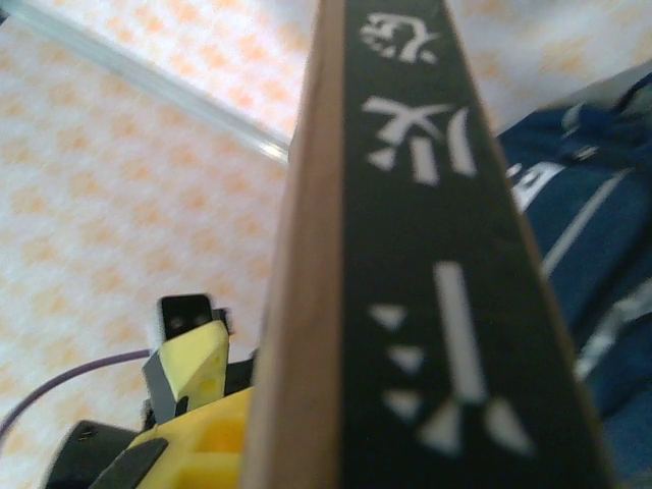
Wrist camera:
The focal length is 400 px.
### i need the depth for the surface at (628, 220)
Answer in centimeters.
33.3 cm

### Seen from the camera, which is farther off, the surface at (221, 228) or the surface at (598, 328)?
The surface at (221, 228)

### Next, the distance between the surface at (598, 328) and the surface at (7, 191). Answer in centimeters.
89.7 cm

### Let me know the depth of the surface at (255, 336). Answer in centimeters.
79.6 cm

### Need depth of the surface at (77, 262) from the camera. Answer in centimeters.
72.0 cm

